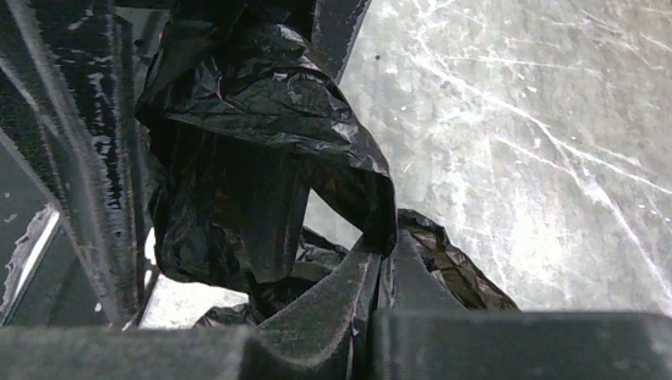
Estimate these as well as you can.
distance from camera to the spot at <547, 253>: 12.9in.
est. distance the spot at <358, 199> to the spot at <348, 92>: 10.3in.
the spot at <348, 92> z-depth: 14.9in.
